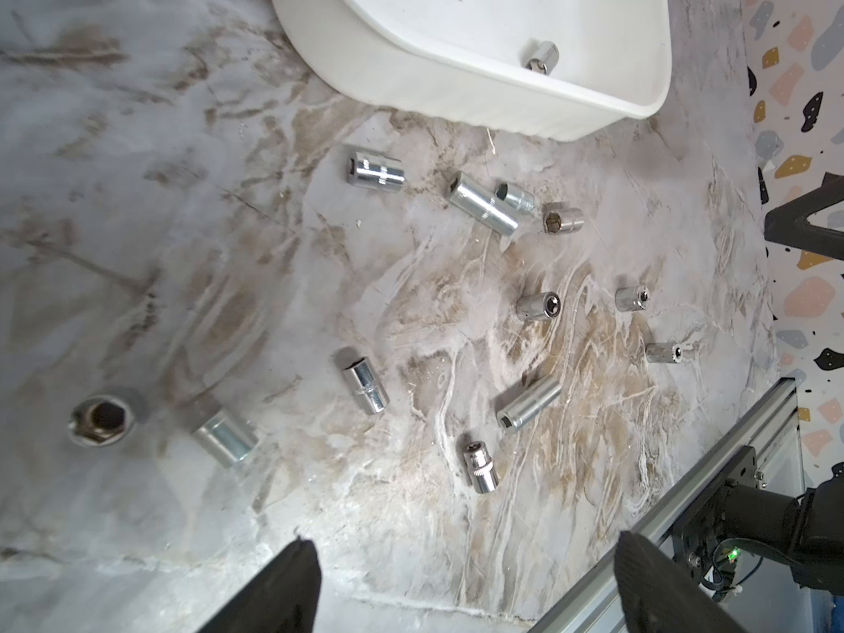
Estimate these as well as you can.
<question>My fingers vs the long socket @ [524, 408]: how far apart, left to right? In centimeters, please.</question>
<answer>For the long socket @ [524, 408]: 3.5 cm right.</answer>
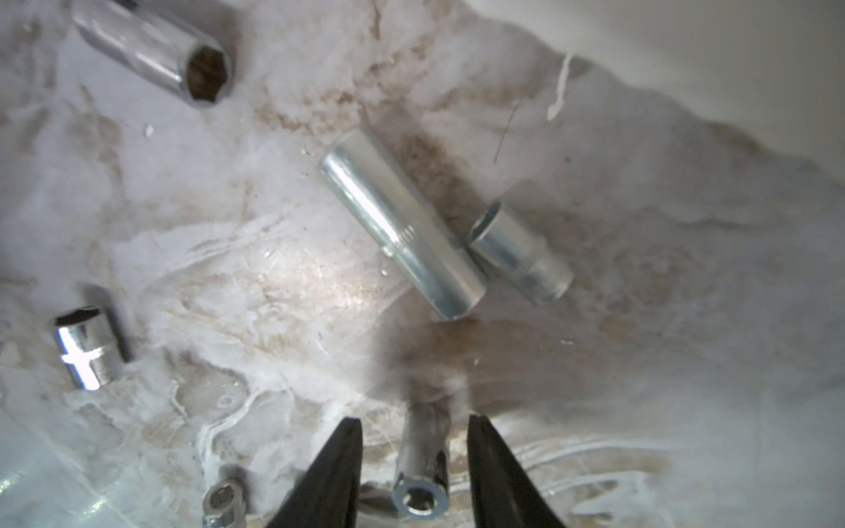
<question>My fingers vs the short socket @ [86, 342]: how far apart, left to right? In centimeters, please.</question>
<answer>For the short socket @ [86, 342]: 11.3 cm left.</answer>
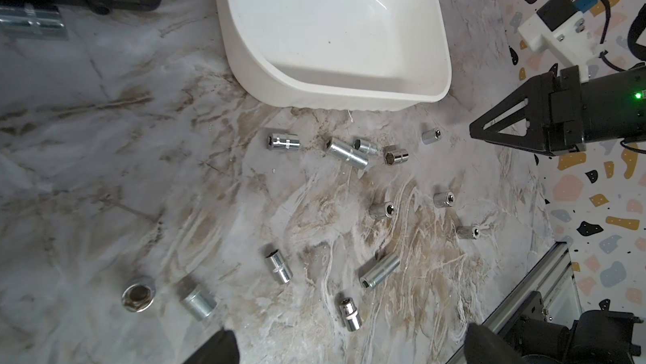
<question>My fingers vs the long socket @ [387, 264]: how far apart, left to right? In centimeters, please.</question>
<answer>For the long socket @ [387, 264]: 3.7 cm right.</answer>
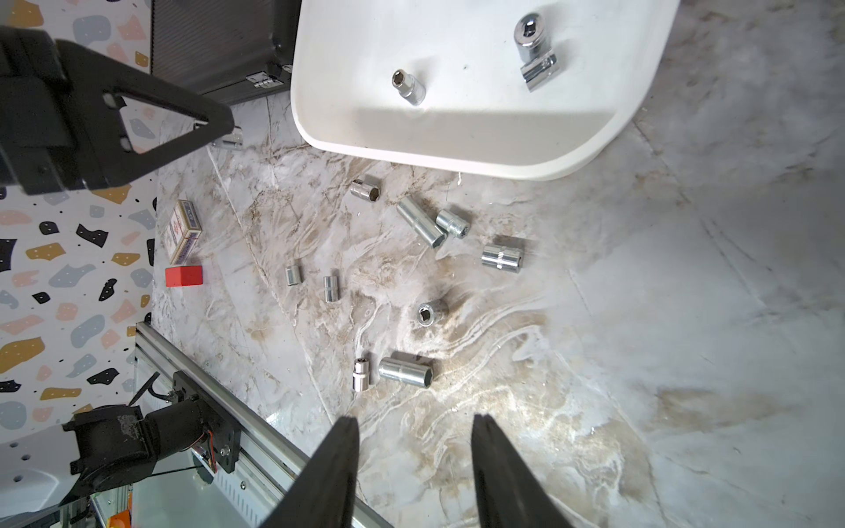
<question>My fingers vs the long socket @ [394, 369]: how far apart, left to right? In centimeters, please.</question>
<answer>For the long socket @ [394, 369]: 2.1 cm left.</answer>
